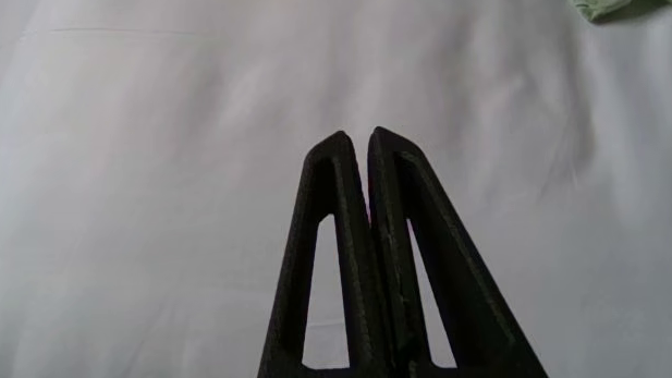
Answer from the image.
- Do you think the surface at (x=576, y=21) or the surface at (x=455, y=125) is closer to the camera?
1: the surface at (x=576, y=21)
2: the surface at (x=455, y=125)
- 2
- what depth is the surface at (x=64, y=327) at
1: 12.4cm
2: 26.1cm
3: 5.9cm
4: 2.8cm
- 2
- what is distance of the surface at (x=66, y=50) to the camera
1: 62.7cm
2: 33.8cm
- 2
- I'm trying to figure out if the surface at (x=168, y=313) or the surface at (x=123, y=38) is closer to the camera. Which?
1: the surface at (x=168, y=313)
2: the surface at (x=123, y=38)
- 1
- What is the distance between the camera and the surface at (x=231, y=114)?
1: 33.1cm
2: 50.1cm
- 1
